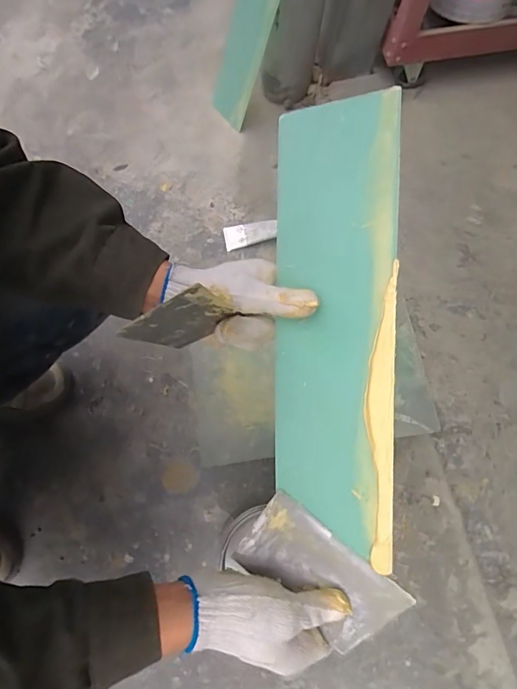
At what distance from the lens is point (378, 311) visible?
34.5 centimetres

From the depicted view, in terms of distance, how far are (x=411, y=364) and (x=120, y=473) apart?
1.792 feet

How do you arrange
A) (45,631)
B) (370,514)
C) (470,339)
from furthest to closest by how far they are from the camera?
(470,339), (370,514), (45,631)

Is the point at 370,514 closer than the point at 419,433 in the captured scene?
Yes

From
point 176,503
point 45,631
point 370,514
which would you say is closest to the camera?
point 45,631

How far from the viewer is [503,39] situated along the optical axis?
2.840ft

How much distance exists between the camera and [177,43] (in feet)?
3.22

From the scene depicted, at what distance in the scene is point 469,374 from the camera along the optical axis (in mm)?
783

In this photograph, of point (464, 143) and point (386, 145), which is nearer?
point (386, 145)

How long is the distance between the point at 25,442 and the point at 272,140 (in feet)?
2.53

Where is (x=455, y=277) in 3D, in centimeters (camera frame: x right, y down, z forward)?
(38.8, -13.2, 83.9)

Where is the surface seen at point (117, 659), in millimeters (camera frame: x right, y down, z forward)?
(-101, 226, 305)

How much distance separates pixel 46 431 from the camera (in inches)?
28.77

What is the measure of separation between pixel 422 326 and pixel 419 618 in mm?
489

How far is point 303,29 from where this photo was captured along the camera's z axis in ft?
2.58

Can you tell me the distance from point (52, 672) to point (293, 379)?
0.27 metres

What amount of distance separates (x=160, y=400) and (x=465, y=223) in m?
0.70

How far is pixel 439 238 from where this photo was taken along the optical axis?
0.86 m

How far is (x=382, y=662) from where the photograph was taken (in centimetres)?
65.2

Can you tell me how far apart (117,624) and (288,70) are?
0.97 metres

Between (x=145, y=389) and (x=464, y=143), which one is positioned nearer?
(x=145, y=389)

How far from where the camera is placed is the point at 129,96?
94.0cm

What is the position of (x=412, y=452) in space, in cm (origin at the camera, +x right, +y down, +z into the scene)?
(27.0, 18.9, 74.6)
